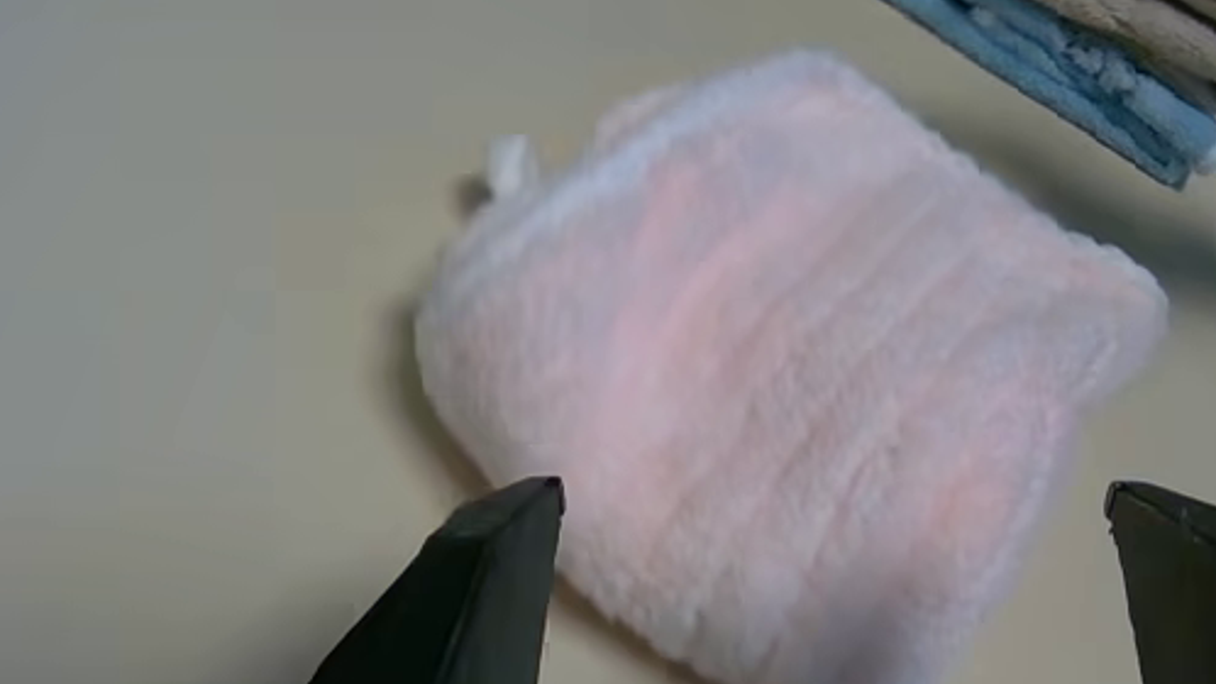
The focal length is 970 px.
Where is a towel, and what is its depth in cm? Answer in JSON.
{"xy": [802, 357], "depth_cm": 19.8}
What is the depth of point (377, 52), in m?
0.266
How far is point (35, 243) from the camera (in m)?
0.188
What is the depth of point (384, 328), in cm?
20.9
